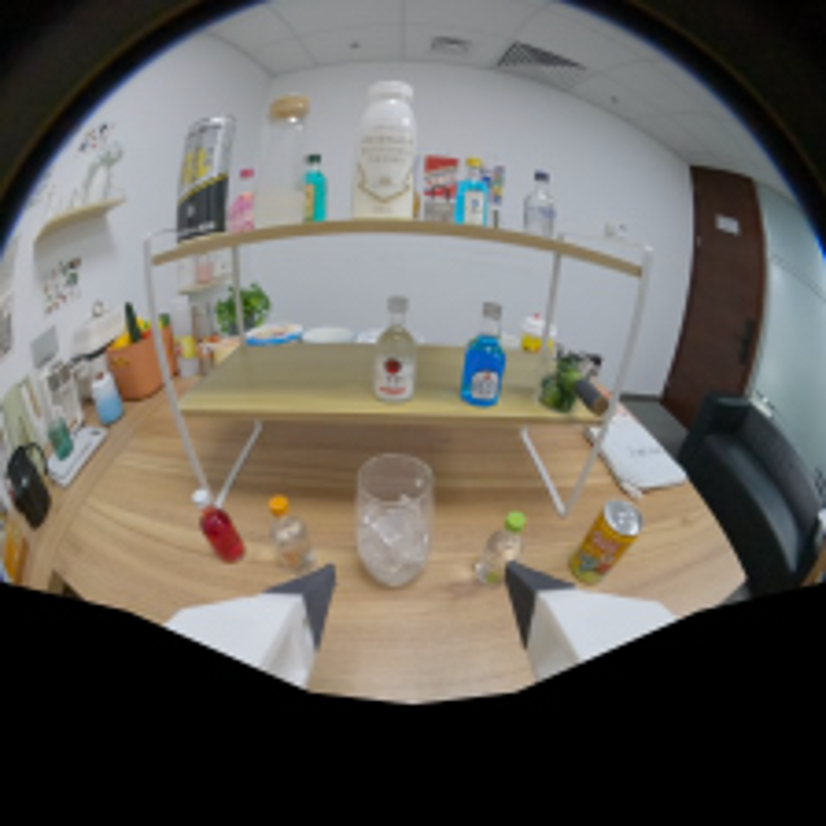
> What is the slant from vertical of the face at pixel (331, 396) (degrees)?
89
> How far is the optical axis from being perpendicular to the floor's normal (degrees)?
30
